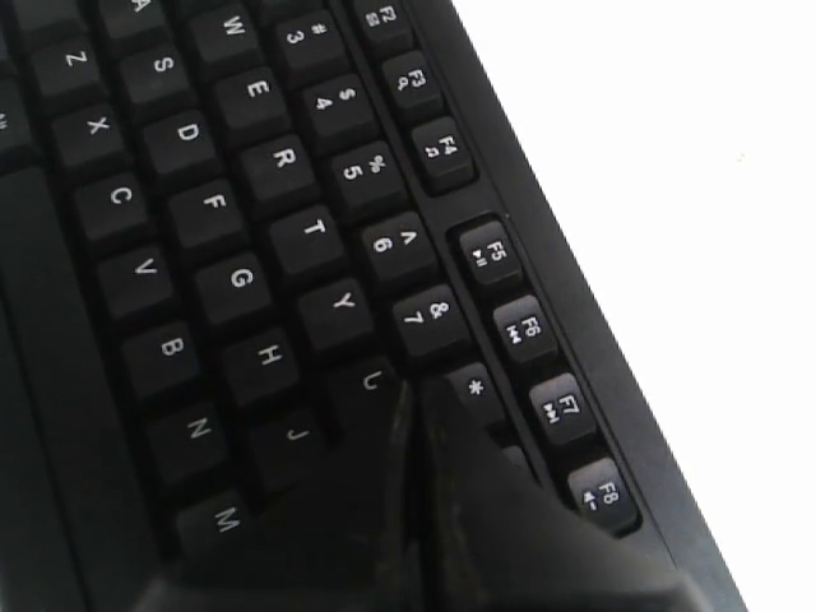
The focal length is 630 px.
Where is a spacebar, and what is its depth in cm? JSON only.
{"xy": [83, 439], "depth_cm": 13.2}
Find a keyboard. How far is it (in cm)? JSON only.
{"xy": [259, 222], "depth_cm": 14.5}
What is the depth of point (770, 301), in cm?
17.2
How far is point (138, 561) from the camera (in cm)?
12.7
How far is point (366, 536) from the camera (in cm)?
6.3
